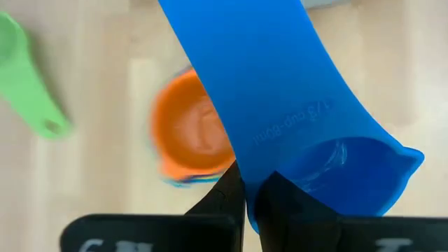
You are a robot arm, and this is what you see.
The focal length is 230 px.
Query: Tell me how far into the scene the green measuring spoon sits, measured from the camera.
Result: 0.207 metres
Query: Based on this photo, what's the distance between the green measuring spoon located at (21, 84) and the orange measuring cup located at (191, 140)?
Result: 0.173 metres
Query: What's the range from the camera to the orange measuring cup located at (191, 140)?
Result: 0.174 metres
